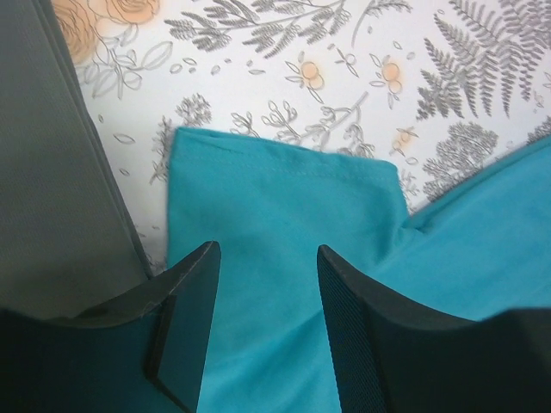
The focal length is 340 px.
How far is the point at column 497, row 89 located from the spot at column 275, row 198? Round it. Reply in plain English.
The distance is about 7 inches.
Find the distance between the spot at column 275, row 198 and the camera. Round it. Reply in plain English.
I'd say 8 inches.
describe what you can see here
a teal piece of fabric is spread on a white surface printed with grey ferns and leaves and some orange flowers. two black gripper fingers reach in from the bottom, and there's a plain grey panel or object along the left side.
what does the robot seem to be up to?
handling or folding fabric, it seems
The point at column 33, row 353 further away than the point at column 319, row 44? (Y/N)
N
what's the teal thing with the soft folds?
it looks like a piece of fabric, maybe a cloth or a garment.
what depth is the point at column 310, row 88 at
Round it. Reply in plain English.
That's 8 inches.
